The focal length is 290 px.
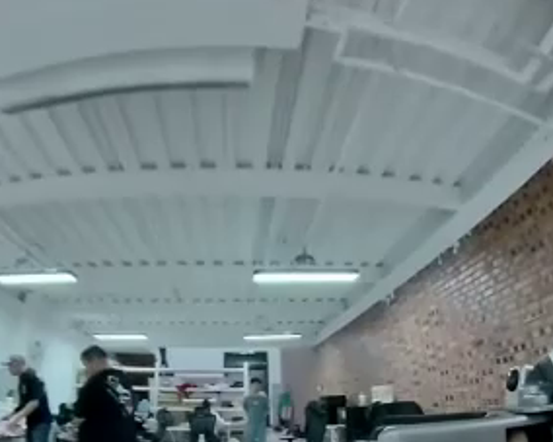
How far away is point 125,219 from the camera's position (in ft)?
9.59

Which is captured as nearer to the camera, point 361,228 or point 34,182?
point 34,182

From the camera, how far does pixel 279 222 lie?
3206 millimetres

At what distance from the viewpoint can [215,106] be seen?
1943 millimetres

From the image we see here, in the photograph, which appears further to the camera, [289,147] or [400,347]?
[400,347]

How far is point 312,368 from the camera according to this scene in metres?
4.91

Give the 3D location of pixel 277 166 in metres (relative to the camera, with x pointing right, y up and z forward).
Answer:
(0.009, 0.455, 2.506)

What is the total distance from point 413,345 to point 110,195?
140.11 inches

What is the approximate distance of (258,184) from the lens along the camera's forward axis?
2.46 meters

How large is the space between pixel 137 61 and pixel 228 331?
15.167 feet

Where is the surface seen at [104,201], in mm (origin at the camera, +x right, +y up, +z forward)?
(-1637, 253, 2625)

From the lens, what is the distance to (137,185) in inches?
91.52

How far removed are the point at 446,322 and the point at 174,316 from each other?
167.72 inches

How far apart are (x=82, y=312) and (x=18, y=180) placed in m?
3.45

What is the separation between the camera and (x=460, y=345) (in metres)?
2.36

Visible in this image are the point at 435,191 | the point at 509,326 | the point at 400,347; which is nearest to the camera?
the point at 509,326

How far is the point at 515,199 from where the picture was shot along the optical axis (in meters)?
2.04

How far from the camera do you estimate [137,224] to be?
3044 millimetres

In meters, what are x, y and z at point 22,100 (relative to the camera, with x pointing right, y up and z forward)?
(-1.350, 0.755, 1.318)

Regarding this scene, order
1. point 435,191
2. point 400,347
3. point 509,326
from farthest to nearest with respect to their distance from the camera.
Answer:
point 400,347
point 435,191
point 509,326

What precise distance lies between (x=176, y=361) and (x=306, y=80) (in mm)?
5055

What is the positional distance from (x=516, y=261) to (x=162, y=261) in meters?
3.90

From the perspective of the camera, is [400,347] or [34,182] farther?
[400,347]
